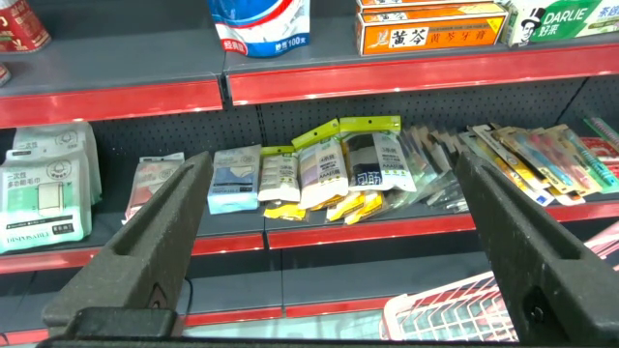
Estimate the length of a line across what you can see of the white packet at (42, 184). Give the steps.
Real span ~ 23.3 cm
Endpoints: (39, 148), (47, 244)
Span in the image = sqrt((47 - 39)**2 + (244 - 148)**2) = 96 px
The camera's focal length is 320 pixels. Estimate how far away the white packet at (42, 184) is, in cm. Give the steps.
Distance = focal length * real span / span in the image = 320 * 23.3 / 96 = 77.7 cm
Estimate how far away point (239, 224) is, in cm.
73.9
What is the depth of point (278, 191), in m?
0.74
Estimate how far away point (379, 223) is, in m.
0.69
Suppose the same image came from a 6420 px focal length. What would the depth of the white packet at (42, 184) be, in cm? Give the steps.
Distance = focal length * real span / span in the image = 6420 * 23.3 / 96 = 1558.2 cm
